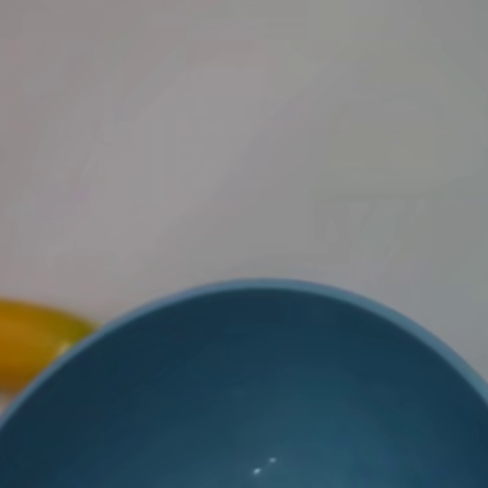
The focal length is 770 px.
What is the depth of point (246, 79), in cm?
48.6
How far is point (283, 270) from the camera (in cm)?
37.1
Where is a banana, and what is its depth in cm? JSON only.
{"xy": [0, 338], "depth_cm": 32.4}
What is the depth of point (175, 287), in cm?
37.3
